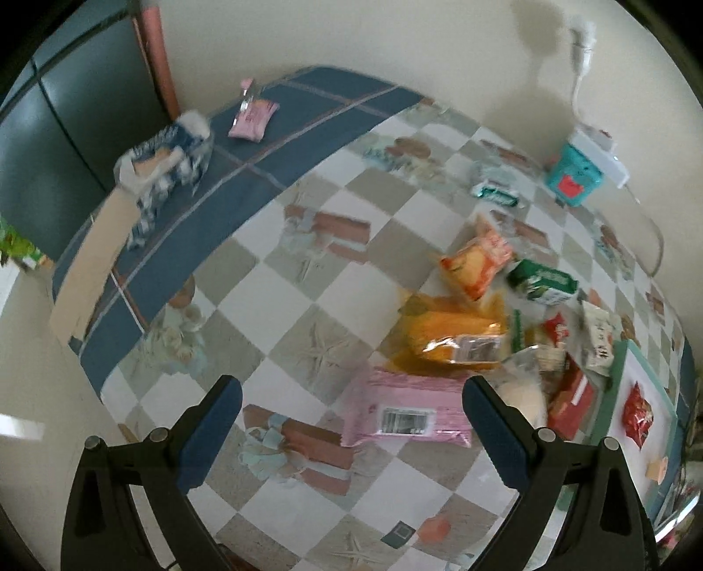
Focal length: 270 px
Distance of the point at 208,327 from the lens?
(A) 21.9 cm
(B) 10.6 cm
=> (A) 21.9 cm
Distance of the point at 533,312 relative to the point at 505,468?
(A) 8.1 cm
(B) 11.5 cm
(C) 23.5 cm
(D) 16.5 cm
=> (C) 23.5 cm
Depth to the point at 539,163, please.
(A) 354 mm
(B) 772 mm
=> (A) 354 mm
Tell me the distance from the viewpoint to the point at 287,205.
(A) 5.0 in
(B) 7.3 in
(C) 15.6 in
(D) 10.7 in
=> (D) 10.7 in
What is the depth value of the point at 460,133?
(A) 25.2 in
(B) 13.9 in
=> (B) 13.9 in
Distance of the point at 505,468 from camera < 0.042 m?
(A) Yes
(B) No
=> (B) No
